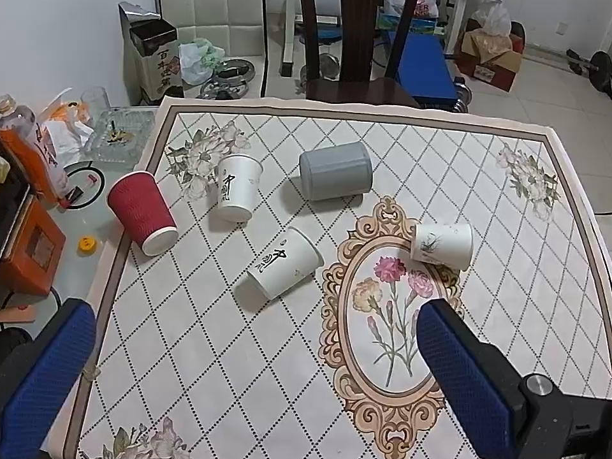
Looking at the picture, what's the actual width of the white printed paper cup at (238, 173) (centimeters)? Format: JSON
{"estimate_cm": 6.1}

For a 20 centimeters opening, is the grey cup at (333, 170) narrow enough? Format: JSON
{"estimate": true}

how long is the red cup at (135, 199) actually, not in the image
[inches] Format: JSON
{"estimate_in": 5.1}

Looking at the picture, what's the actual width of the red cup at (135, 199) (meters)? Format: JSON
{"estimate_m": 0.073}

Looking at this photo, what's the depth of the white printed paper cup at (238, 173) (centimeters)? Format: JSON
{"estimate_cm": 59.8}

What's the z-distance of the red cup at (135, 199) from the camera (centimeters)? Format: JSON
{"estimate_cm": 56.0}

